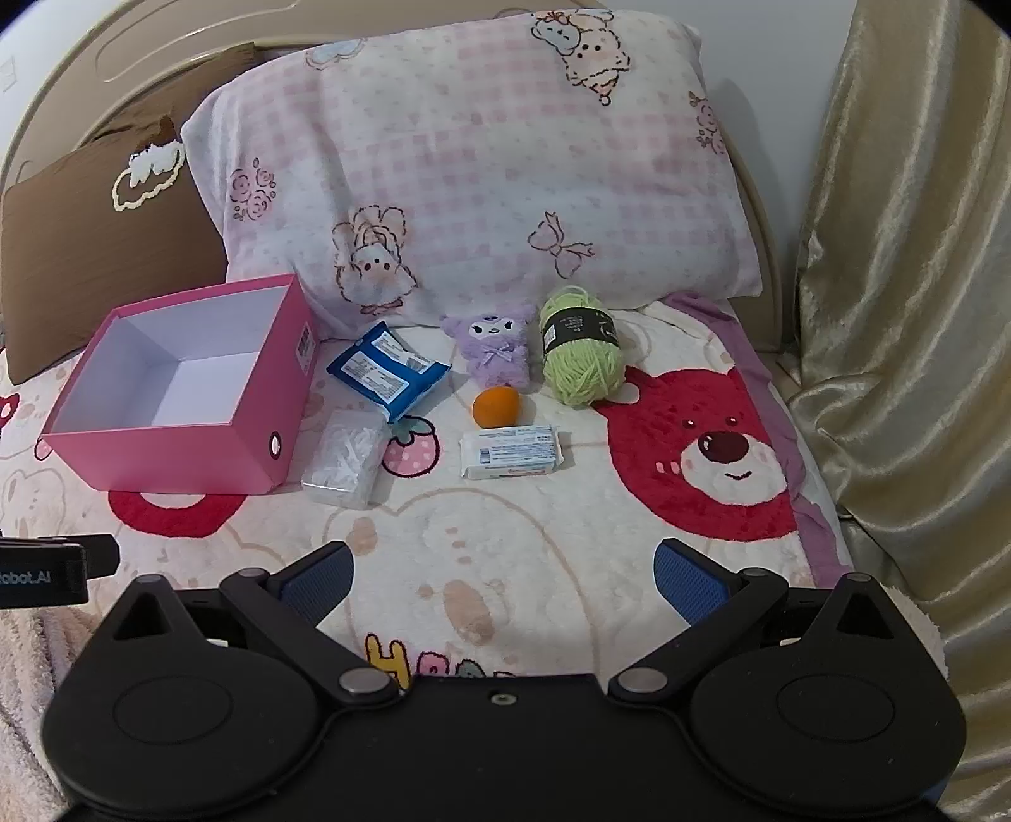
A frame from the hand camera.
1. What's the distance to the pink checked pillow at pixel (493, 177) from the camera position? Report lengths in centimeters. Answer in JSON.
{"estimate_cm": 46.2}
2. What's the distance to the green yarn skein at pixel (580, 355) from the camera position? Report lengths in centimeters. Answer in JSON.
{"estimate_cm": 42.5}
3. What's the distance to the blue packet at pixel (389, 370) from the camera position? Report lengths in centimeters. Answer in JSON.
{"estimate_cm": 47.3}
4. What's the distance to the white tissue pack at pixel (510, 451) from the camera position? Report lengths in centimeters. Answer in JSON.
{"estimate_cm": 41.4}
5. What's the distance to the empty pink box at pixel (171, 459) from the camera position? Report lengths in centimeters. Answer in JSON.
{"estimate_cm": 36.3}
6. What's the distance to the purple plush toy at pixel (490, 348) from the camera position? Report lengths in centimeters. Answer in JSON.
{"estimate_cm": 46.9}
